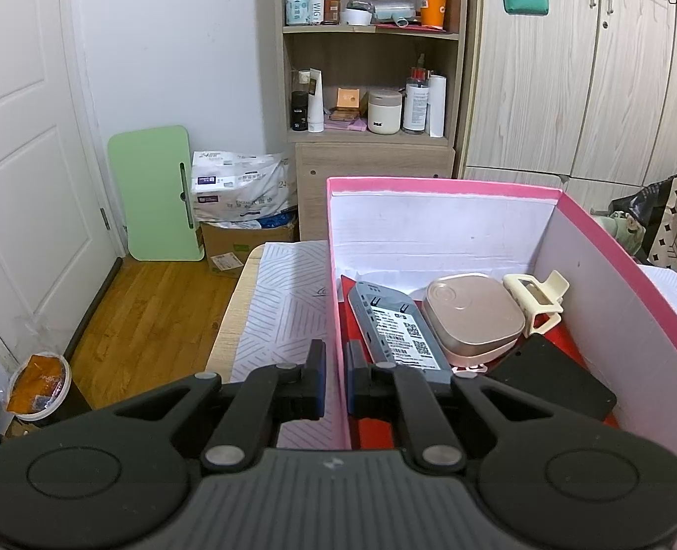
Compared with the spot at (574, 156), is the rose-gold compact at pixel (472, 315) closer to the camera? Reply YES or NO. YES.
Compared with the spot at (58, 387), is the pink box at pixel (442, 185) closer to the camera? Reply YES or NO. YES.
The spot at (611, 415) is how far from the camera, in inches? 8.3 in.
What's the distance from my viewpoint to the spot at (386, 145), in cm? 102.0 cm.
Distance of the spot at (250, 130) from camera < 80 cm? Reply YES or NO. NO.
